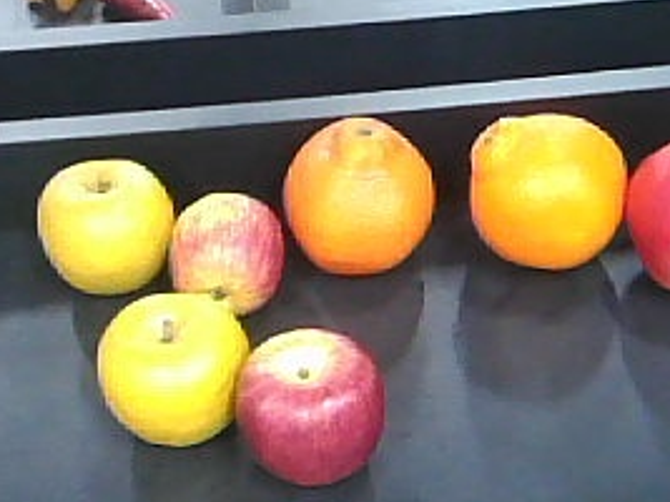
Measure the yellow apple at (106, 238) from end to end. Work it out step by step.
Actual span ≈ 8.0 cm
Edges: (106, 159), (106, 294)
Span in the image = 294 - 159 = 135 px
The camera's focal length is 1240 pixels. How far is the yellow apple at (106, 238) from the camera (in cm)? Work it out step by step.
Distance from the camera = focal length · actual span / span in the image = 1240 · 8.0 / 135 = 73.5 cm
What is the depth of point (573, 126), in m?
0.712
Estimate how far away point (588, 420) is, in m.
0.670
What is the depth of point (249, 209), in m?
0.707
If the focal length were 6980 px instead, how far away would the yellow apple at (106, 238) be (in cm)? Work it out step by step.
Distance from the camera = focal length · actual span / span in the image = 6980 · 8.0 / 135 = 413.6 cm
